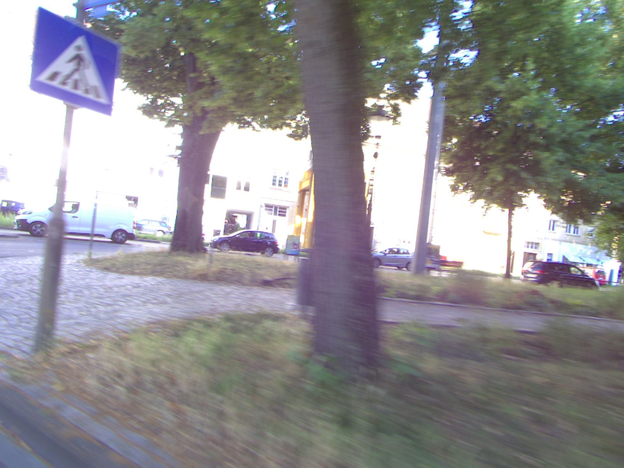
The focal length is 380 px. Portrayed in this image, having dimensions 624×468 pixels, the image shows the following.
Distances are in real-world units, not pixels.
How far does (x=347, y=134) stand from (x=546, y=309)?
7.06 metres

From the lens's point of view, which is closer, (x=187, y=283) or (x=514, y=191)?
(x=187, y=283)

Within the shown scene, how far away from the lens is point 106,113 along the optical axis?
4025 mm

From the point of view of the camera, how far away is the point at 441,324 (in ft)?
17.6

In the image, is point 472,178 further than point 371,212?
Yes

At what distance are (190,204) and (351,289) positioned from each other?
29.8 feet

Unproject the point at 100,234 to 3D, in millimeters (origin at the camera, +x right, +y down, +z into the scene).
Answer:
(-10224, 45, 19297)

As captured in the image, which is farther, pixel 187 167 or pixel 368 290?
pixel 187 167

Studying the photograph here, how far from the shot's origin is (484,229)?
4458 cm

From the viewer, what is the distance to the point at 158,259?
9675mm

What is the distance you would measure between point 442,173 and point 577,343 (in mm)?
12573

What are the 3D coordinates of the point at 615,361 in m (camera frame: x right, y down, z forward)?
(3.35, 1.35, 4.04)

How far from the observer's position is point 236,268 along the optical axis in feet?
30.0

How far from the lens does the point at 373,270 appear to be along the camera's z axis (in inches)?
119

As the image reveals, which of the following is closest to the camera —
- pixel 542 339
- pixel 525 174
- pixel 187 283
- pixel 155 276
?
pixel 542 339

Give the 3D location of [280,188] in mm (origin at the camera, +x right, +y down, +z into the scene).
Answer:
(-3146, -4424, 39202)

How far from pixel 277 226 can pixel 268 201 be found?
8.54 ft

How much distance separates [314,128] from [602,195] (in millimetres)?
12466

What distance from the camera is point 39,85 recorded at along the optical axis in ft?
11.7

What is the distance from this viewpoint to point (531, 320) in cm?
665

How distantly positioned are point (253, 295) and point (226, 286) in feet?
3.50

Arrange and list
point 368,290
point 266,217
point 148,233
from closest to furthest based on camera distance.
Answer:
point 368,290
point 148,233
point 266,217

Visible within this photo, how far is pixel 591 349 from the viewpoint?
430cm
